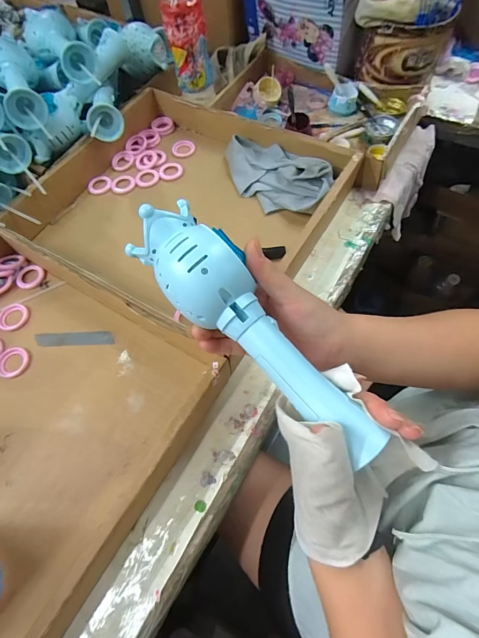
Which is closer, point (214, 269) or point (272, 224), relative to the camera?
point (214, 269)

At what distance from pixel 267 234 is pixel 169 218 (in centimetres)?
25.3

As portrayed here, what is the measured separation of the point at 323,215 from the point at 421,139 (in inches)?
11.11

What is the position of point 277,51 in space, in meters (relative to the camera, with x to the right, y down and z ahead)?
(0.066, -0.466, 0.599)

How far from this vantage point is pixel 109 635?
0.942 feet

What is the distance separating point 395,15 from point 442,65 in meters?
0.193

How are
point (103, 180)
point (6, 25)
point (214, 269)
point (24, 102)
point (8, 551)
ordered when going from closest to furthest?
point (214, 269)
point (8, 551)
point (24, 102)
point (103, 180)
point (6, 25)

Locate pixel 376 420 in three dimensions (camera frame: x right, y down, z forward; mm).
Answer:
(91, 67, 230)

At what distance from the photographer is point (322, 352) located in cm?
28.7

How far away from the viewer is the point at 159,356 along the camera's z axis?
15.50 inches

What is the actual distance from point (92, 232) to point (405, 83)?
0.541 meters

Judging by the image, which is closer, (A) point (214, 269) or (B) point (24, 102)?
(A) point (214, 269)

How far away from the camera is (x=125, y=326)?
1.366 feet

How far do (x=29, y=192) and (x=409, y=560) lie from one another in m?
0.576

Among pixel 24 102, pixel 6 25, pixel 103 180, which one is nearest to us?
pixel 24 102

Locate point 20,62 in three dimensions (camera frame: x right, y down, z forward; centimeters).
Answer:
(-32.8, -38.4, 50.6)

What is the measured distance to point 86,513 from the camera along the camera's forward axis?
32.3 centimetres

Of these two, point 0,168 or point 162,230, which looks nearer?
point 162,230

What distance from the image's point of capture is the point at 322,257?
0.461 meters

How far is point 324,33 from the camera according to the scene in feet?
1.752

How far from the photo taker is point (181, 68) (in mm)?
540

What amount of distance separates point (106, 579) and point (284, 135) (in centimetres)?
57.1

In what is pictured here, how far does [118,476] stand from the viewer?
1.116 feet
